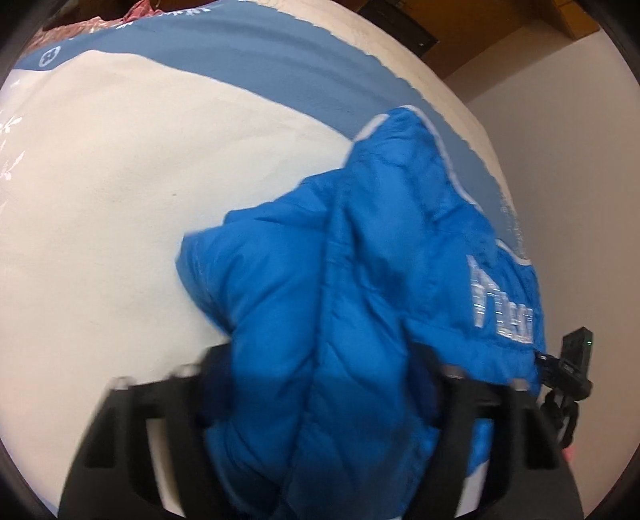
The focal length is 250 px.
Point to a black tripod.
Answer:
(568, 380)

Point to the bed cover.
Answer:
(120, 180)

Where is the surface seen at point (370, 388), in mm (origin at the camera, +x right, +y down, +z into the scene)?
(19, 47, 84)

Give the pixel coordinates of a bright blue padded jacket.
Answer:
(360, 288)

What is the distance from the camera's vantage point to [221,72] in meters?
0.128

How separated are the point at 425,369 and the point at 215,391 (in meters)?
0.071

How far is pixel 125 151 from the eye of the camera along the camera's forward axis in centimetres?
9.1

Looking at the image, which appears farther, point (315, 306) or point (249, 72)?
point (249, 72)

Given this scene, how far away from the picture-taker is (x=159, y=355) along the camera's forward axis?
0.091 meters

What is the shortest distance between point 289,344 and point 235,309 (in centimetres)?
2.4

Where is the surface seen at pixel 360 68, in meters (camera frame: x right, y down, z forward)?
(0.052, -0.264, 0.248)

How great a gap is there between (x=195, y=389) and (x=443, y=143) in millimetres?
406

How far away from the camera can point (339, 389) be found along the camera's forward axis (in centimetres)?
8.3

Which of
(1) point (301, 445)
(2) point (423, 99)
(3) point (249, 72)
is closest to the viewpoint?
(1) point (301, 445)

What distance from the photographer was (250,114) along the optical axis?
133 millimetres

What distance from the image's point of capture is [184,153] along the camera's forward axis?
0.111 meters

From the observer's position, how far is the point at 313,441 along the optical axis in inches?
2.88

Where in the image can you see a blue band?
(260, 60)

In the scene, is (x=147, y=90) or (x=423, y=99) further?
(x=423, y=99)

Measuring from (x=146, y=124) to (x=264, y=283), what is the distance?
4.65 inches

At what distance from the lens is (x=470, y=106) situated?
1411 mm
